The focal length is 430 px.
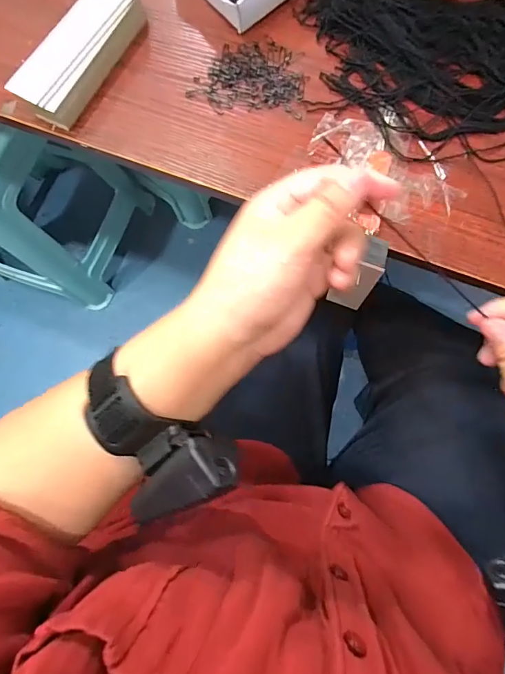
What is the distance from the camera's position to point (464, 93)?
1.005 ft

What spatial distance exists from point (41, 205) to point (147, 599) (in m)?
1.20

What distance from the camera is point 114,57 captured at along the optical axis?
0.34 m

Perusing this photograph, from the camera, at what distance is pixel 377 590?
302 millimetres

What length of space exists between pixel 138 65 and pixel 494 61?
0.29 m

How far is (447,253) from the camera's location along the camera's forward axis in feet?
0.96

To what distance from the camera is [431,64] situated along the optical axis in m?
0.31

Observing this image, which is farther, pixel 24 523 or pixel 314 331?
pixel 314 331

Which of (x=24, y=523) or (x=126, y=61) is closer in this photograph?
(x=24, y=523)

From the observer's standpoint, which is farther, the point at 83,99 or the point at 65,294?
the point at 65,294

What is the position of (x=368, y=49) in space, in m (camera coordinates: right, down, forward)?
(0.094, -0.235, 0.321)

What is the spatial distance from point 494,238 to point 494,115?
102mm

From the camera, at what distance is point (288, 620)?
22.7 cm

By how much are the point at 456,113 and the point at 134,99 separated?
0.26 m

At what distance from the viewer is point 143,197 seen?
1028mm

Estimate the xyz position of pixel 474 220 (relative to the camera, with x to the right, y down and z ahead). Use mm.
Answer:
(161, -85, 293)

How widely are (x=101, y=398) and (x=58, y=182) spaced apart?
3.746ft

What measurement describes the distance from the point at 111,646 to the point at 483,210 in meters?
0.33

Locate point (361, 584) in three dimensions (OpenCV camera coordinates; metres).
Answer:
(0.074, 0.163, 0.299)

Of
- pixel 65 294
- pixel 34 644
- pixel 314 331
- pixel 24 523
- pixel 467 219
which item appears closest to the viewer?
pixel 34 644

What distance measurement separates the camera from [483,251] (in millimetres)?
289

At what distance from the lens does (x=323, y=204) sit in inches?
7.99

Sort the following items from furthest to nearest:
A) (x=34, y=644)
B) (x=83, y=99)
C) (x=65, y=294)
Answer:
(x=65, y=294), (x=83, y=99), (x=34, y=644)
